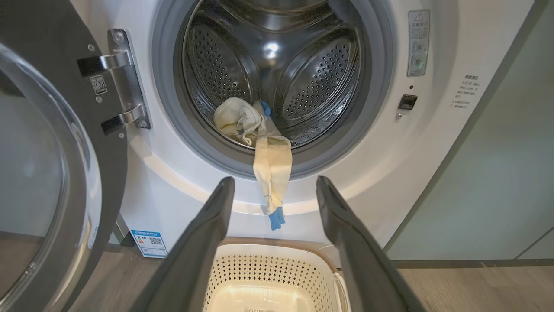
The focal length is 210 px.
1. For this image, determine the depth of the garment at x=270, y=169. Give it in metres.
0.389 metres
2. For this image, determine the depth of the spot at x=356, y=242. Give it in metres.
0.067 metres
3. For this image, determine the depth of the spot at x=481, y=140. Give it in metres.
0.325 metres
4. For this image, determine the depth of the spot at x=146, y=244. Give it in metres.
0.518 metres
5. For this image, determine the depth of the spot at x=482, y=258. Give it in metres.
0.545 metres
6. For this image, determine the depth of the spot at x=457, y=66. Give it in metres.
0.261 metres
